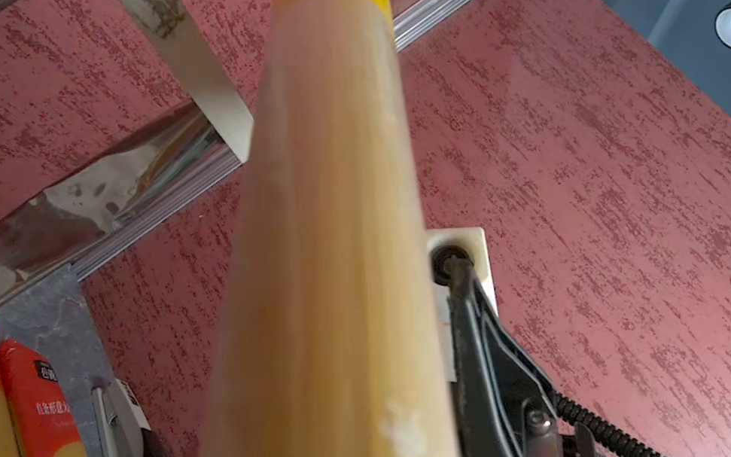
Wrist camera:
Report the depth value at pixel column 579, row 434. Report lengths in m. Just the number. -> 0.181
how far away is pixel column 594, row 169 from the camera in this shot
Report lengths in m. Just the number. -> 0.771
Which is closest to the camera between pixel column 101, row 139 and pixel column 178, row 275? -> pixel column 101, row 139
